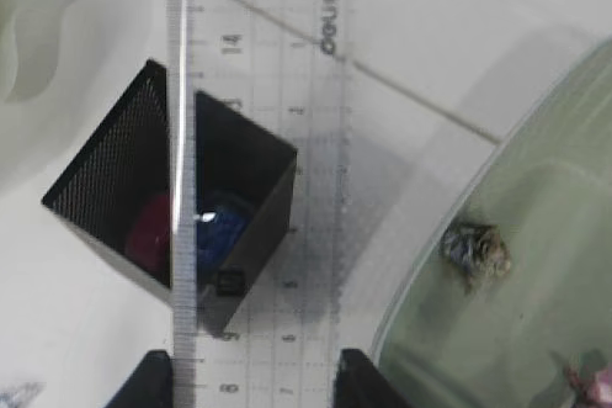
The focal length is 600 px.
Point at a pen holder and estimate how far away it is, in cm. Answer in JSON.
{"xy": [110, 195], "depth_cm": 26.9}
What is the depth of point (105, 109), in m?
0.35
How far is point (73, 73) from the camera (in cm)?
36.2
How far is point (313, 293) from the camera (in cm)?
11.2
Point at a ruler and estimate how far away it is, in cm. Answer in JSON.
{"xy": [257, 35], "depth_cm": 10.4}
